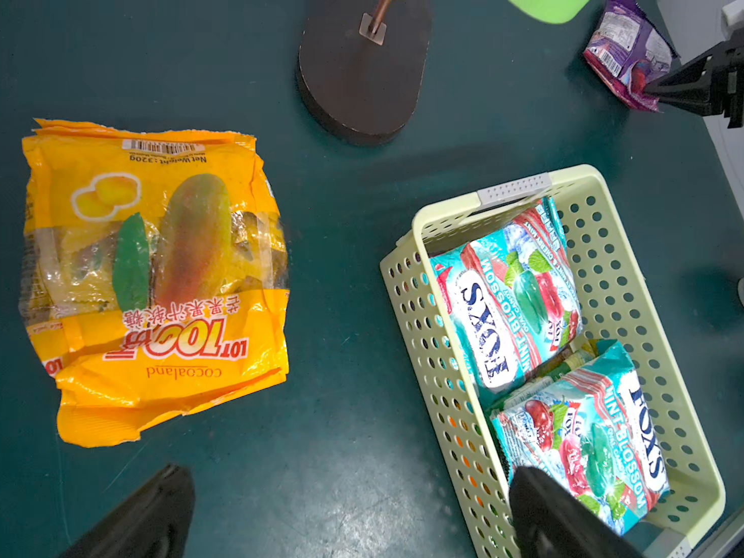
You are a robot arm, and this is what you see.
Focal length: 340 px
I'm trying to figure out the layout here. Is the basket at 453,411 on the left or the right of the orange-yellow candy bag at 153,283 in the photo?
right
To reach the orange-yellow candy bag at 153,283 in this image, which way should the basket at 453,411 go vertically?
up
